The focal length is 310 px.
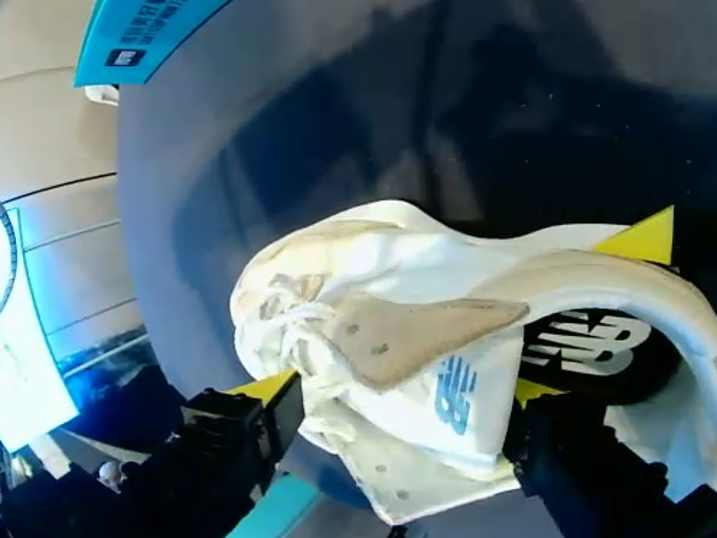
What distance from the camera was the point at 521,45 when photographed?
0.111 metres

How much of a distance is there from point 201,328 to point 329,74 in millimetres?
366

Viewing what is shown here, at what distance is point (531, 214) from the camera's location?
139 mm

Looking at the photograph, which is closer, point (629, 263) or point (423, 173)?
point (629, 263)

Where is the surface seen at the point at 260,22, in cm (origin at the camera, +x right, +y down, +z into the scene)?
(-9.6, -21.5, 19.5)

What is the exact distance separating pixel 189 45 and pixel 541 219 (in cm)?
41.7

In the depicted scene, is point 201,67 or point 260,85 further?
point 201,67

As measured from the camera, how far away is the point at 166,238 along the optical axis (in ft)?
1.259

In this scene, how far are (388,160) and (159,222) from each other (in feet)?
1.271

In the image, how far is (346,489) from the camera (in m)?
0.330

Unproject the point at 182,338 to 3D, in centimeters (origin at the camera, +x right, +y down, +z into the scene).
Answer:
(-30.9, 12.1, 46.0)

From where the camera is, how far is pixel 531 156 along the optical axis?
5.12 inches

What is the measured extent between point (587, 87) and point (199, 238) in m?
0.376

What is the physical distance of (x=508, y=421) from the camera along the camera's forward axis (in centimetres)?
7.3

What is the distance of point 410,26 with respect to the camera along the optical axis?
139 mm

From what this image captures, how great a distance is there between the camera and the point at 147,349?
1479mm

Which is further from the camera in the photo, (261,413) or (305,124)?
(305,124)

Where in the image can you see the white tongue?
(413,339)
